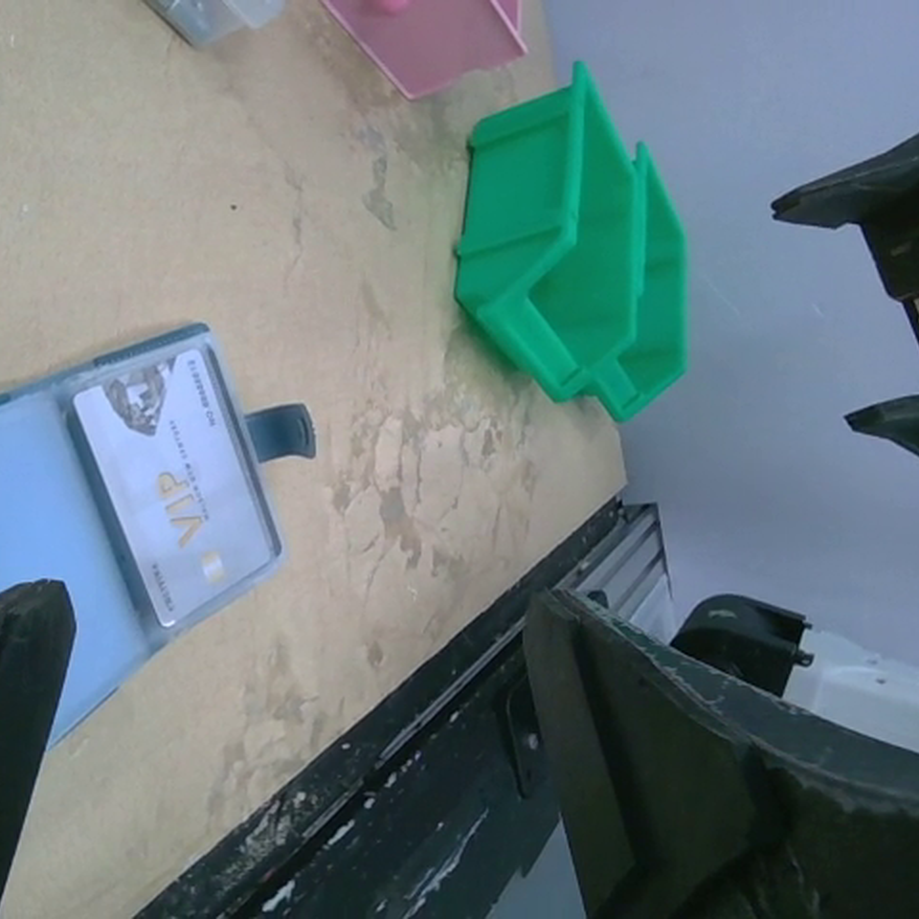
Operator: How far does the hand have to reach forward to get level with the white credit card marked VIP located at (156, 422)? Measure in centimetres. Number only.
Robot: 12.1
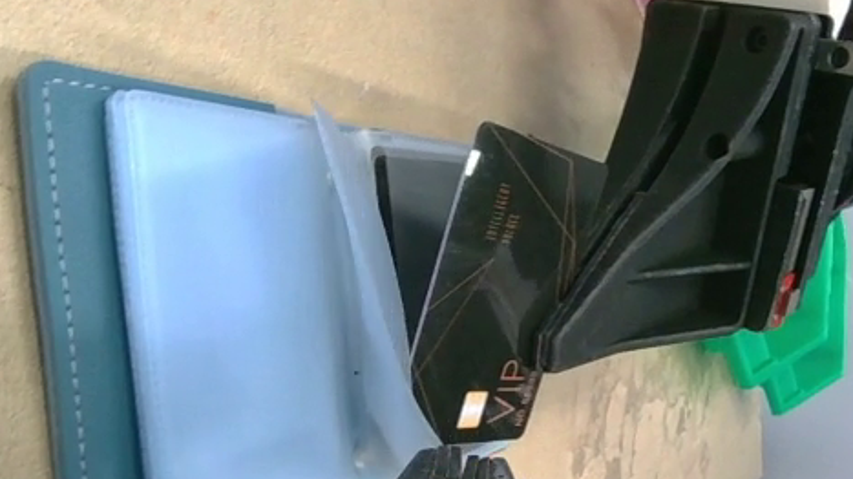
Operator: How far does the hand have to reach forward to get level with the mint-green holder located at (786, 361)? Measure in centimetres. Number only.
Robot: 26.6
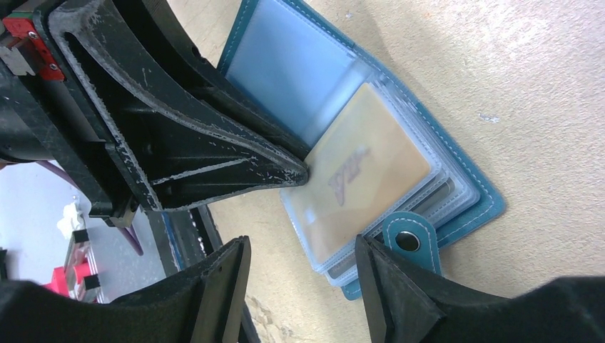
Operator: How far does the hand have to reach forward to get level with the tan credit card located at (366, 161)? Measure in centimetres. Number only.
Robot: 2.7
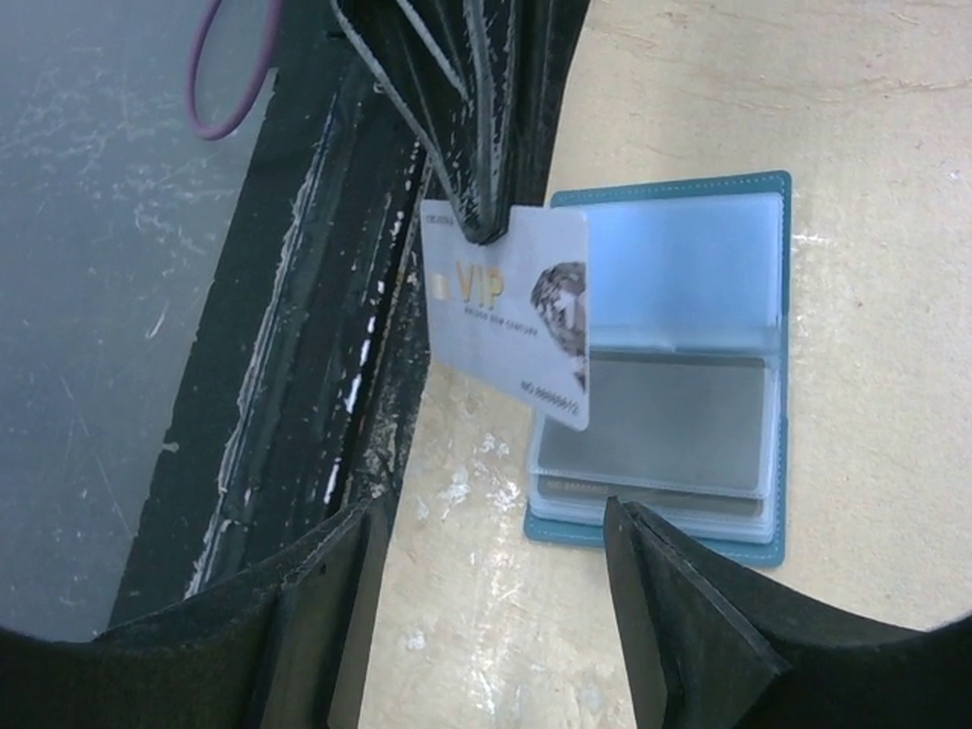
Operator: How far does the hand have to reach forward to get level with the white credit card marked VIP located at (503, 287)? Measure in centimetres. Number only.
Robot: 6.7
